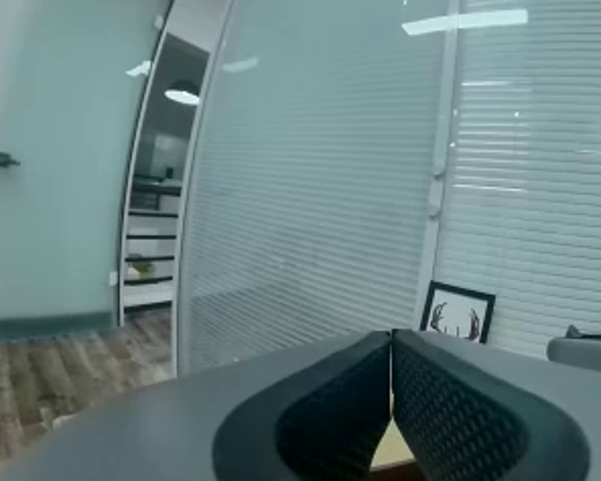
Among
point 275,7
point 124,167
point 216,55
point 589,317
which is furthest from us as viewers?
point 124,167

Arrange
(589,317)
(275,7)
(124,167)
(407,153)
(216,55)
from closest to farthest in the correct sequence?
(589,317)
(407,153)
(275,7)
(216,55)
(124,167)

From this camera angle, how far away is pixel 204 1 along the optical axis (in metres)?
1.754

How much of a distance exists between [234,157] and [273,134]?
0.718 feet

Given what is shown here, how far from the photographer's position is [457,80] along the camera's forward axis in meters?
0.605

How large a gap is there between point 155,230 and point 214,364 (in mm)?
1461

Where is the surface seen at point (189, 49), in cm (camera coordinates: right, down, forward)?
(-92.0, -138.5, 210.0)

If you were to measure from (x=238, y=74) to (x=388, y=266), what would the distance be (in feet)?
3.194

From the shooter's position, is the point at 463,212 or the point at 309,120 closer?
the point at 463,212

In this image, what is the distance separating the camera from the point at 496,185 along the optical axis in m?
0.578

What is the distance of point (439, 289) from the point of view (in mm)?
670

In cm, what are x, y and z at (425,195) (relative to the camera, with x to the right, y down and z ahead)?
(29.8, -10.3, 69.2)

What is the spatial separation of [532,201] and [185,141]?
242.7 centimetres

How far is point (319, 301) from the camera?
0.933m

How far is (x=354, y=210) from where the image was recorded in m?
0.831

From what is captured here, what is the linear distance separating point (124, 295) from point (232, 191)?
1.714 metres

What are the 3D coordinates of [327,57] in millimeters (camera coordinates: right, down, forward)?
(62, -572, 864)

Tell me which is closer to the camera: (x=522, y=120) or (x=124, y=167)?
(x=522, y=120)

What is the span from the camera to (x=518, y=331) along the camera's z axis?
0.571 meters

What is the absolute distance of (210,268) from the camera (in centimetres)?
131.2

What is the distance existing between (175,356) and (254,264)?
833mm

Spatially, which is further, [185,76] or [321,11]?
[185,76]

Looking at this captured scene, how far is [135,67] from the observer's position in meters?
1.866
